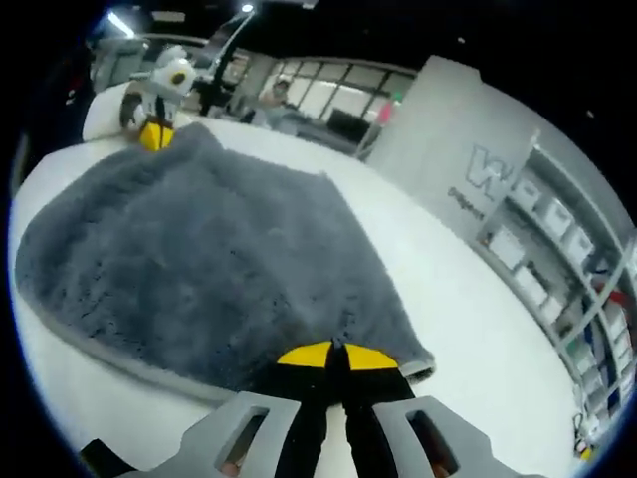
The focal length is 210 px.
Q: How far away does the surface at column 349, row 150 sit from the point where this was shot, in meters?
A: 2.565
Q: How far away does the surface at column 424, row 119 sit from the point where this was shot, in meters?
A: 2.096
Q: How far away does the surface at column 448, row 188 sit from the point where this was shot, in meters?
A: 2.186
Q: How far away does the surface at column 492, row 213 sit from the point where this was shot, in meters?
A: 1.878
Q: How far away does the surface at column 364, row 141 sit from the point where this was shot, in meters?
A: 2.469
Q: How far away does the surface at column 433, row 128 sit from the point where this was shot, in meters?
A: 2.074
